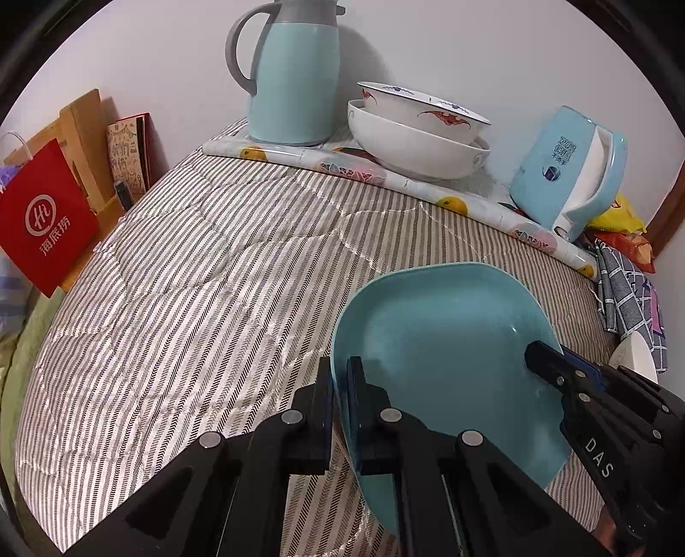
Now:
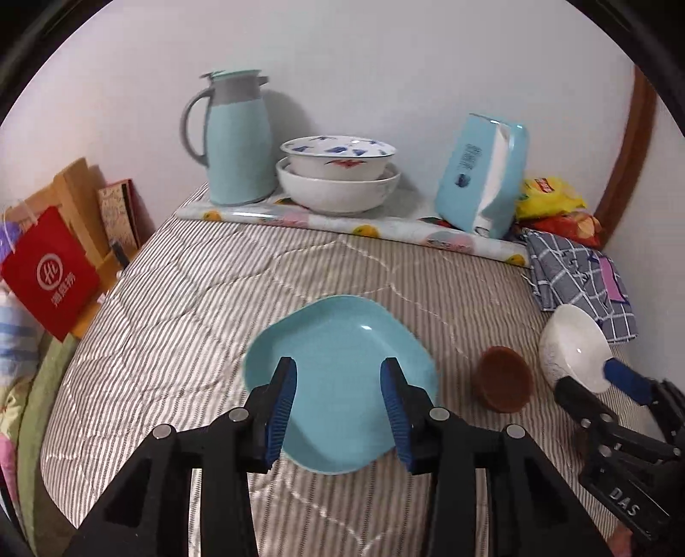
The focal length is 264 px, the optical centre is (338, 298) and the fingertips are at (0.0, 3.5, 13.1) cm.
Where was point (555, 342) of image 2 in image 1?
[629, 367]
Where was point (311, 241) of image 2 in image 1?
[388, 204]
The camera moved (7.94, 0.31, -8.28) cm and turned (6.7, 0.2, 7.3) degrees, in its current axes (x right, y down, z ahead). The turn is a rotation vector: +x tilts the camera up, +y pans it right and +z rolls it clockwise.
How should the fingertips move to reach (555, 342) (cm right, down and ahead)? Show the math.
Match in image 1: (629, 367)
Lens distortion: too large to triangulate
Depth by eye ≈ 20.5 cm
Right of the camera ≈ 22.7 cm
Down from the camera ≈ 4.6 cm
From the fingertips = (right, down, depth) − fingertips = (22.7, 4.6, 20.5) − (0.0, 3.5, 13.1) = (22.7, 1.1, 7.4) cm
Between the fingers? no
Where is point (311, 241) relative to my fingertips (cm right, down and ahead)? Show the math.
Match in image 1: (388, 204)
Lens distortion: small
With the camera's turn undone = (388, 204) rotated by (-6.7, -0.2, -7.3) degrees = (375, 232)
Parallax in x = 375 − 311 = 64 px
Pixels from centre = 375 − 338 = 37 px
Depth = (focal length × move right − pixels from centre × move ahead) ÷ parallax = (264 × 7.94 − 37 × (-8.28)) ÷ 64 = (2096.16 − (-306.36)) ÷ 64 = 2402.52 ÷ 64 = 37.5 cm
Right of the camera = (x − centre x) × depth ÷ focal length = (311 − 338) × 37.5 ÷ 264 = -3.8 cm
Down from the camera = (y − centre y) × depth ÷ focal length = (241 − 298) × 37.5 ÷ 264 = -8.1 cm
From the fingertips = (right, down, depth) − fingertips = (-3.8, -8.1, 37.5) − (0.0, 3.5, 13.1) = (-3.8, -11.6, 24.4) cm
Between the fingers? no
